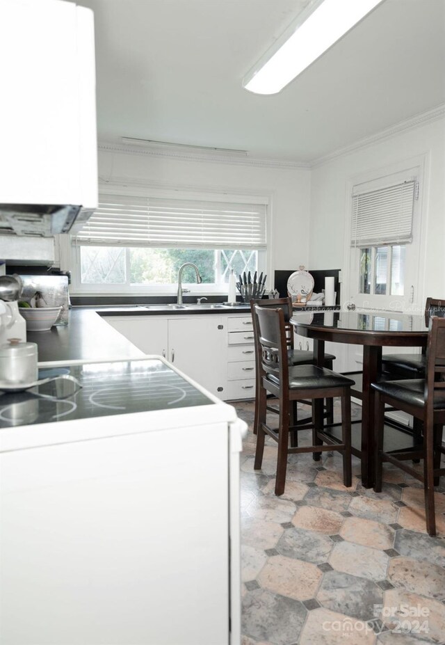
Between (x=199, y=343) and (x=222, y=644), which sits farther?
(x=199, y=343)

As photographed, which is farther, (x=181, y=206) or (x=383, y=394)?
(x=181, y=206)

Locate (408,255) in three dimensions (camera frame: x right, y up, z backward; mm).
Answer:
(1519, 551, -3553)

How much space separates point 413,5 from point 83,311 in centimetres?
303

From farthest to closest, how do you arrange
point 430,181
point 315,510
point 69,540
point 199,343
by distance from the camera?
point 199,343
point 430,181
point 315,510
point 69,540

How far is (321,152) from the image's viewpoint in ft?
14.3

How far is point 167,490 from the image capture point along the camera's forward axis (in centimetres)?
96

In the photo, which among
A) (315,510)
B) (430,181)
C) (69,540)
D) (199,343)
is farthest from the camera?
(199,343)

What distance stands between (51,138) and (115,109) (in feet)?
8.71

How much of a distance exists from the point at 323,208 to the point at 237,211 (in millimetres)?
918

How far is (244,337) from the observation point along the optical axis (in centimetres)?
411

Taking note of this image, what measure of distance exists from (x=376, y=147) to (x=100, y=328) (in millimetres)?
2925

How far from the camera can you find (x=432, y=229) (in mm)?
3314

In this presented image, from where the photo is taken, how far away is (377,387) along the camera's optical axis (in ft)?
7.73

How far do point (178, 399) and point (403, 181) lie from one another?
326 cm

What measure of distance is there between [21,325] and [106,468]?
98 cm

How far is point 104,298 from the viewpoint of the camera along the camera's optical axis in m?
4.27

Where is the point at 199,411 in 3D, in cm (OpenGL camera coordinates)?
(-5, -20, -97)

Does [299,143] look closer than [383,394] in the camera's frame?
No

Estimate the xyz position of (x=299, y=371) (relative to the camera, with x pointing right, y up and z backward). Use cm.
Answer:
(46, -30, -262)

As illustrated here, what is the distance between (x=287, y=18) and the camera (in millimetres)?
2158

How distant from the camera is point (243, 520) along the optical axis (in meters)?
2.15

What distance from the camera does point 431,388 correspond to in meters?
2.00
